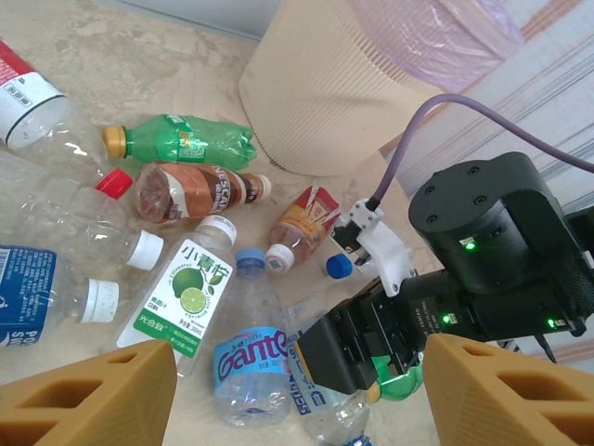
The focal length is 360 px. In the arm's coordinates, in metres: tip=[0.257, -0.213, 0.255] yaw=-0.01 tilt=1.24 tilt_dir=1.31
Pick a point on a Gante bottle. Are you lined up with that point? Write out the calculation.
Gante bottle: at (249, 358)
Going straight down, the gripper lands: below the picture
Gap right in the picture ~ 0.083 m
Gap up in the picture ~ 0.066 m
Picture right, in the arm's axes = (cos(yaw), sin(yaw)) = (cos(-0.01), sin(-0.01)) = (1.000, -0.010)
Picture up, in the arm's axes = (-sin(yaw), cos(yaw)) = (0.010, 1.000)
Move = gap right * picture right + gap up * picture up = 0.083 * (1.000, -0.010) + 0.066 * (0.010, 1.000) = (0.084, 0.065) m
New position = tip + move = (0.257, -0.213) + (0.084, 0.065) = (0.341, -0.148) m
Length of the move = sqrt(0.084**2 + 0.065**2) = 0.106 m
Lined up (within 0.02 m)? 0.106 >= 0.02, so no
